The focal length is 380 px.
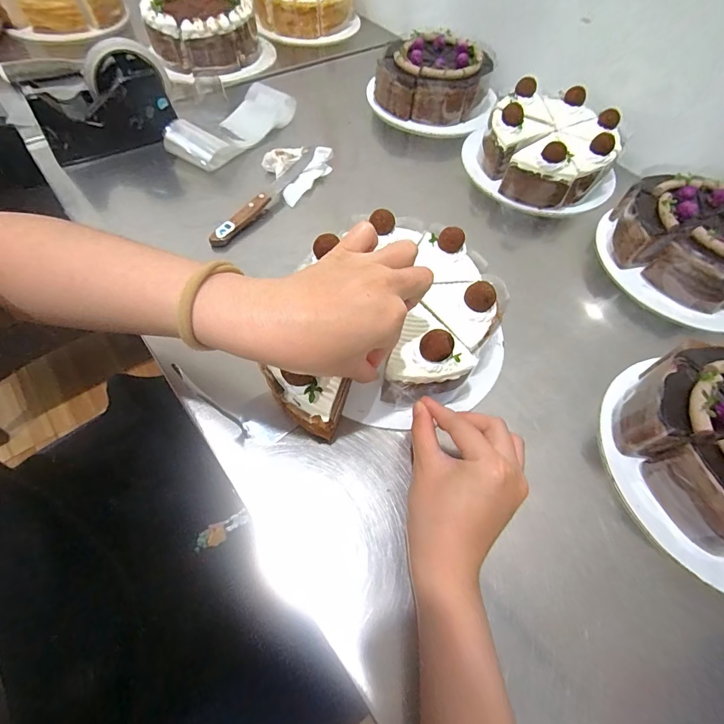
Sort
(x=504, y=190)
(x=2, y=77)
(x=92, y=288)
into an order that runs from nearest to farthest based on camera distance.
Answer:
(x=92, y=288) < (x=504, y=190) < (x=2, y=77)

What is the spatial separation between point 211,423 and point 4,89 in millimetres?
642

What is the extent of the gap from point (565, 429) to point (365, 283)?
0.234 meters

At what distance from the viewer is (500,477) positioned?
0.239 metres

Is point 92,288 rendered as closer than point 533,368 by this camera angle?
Yes

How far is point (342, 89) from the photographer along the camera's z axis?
0.608 meters

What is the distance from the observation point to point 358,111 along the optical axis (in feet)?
1.933

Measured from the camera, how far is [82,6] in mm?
630

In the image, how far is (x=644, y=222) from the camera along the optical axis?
1.363 feet

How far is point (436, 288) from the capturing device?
1.145 feet

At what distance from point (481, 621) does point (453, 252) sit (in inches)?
11.52

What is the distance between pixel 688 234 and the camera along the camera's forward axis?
403 mm

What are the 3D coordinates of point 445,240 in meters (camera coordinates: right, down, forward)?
(0.079, -0.114, 0.362)

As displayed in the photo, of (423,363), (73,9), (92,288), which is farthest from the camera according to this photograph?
(73,9)

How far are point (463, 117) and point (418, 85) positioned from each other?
0.294 feet

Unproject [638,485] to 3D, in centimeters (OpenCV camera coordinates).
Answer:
(23.0, 10.3, 31.8)

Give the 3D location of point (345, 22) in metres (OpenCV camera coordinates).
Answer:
(-0.030, -0.632, 0.714)

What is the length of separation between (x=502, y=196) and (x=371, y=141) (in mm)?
223

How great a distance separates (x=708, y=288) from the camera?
396 mm

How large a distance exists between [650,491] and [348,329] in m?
0.292

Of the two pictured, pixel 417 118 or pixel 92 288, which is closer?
pixel 92 288

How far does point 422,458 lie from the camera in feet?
0.879

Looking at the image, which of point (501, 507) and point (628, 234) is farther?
point (628, 234)
